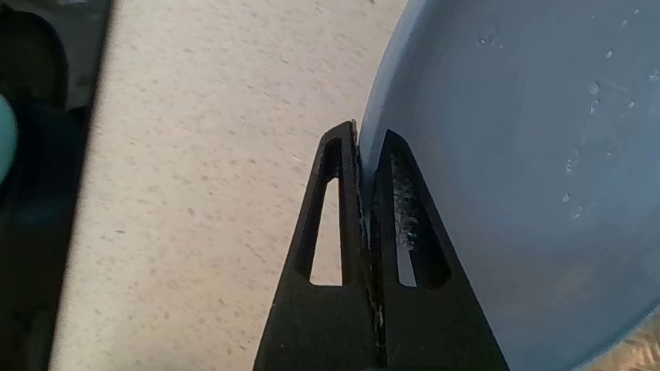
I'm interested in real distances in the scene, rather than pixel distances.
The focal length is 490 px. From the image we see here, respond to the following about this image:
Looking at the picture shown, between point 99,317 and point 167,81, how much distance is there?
180mm

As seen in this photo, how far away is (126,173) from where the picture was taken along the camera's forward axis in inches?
13.94

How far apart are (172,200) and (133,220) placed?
3.5 cm

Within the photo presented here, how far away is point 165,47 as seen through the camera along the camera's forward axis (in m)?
0.374

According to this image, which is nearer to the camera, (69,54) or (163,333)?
(163,333)

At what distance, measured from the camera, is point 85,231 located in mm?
355

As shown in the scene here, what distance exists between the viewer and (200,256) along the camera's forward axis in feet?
1.040

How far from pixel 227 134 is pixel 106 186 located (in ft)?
0.351

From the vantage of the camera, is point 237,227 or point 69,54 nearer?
point 237,227

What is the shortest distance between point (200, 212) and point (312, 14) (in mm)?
160

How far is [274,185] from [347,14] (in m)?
0.130

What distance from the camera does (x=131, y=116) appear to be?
1.202ft

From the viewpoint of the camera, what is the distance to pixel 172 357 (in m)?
0.313

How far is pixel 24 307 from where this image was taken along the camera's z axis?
0.360 m

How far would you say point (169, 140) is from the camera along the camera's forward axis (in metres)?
0.348

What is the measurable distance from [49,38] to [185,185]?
21.7 cm

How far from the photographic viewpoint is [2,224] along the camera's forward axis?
0.383m

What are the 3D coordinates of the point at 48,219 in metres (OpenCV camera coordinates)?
(-0.221, 0.027, 0.369)

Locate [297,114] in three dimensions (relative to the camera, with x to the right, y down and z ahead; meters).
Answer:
(-0.022, -0.048, 0.321)

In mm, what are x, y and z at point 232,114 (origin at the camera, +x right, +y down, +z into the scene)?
(-69, -51, 336)
